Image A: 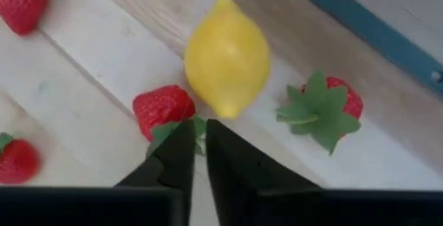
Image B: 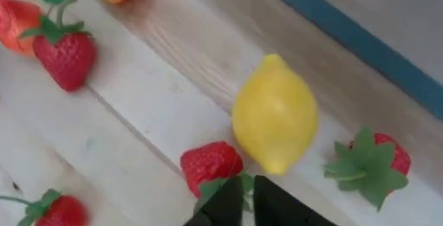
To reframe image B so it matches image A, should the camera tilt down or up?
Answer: Down
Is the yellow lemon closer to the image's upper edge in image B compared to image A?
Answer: No
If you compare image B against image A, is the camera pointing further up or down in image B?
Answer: Up
